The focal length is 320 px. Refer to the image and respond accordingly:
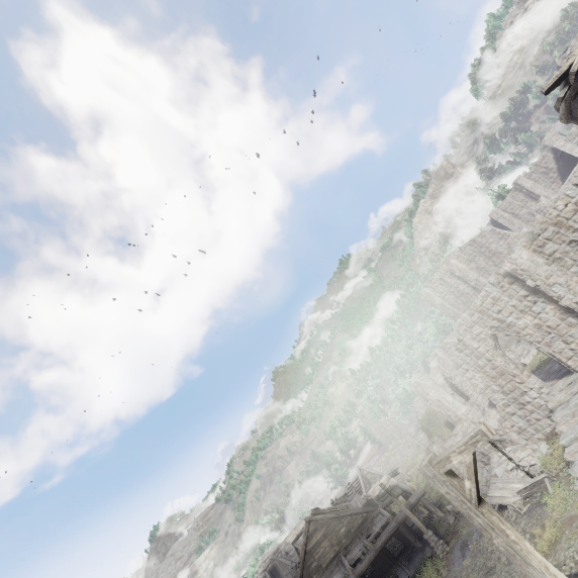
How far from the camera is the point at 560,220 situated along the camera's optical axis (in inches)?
595

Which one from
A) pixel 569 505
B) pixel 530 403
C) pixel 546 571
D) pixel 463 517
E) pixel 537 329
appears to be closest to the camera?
pixel 546 571

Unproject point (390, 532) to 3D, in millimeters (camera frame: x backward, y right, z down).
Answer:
(-20799, 6811, 16254)

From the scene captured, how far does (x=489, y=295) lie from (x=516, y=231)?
2811cm

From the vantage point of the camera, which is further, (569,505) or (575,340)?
(575,340)

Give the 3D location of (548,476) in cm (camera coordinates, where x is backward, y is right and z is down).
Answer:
(-1446, 1204, 873)

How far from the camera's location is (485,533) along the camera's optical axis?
4.81 metres

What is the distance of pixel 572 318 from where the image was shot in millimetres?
15721

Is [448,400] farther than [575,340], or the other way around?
[448,400]

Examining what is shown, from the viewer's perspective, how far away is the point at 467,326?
19.2 metres

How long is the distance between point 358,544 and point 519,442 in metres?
12.7

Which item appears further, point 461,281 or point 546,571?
point 461,281

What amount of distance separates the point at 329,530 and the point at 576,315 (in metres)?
21.2

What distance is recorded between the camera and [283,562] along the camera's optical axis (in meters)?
47.3

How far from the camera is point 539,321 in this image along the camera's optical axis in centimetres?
1670

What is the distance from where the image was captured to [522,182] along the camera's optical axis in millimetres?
38638

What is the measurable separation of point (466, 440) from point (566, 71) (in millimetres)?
10043

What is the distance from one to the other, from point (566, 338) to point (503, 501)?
889 cm

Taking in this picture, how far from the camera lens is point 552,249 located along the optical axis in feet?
51.1

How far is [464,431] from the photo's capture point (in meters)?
24.7

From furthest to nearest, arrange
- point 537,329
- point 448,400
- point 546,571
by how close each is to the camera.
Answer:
point 448,400 → point 537,329 → point 546,571

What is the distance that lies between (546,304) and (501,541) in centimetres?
1560

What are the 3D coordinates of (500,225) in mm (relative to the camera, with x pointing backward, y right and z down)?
(-41712, 27429, -8008)
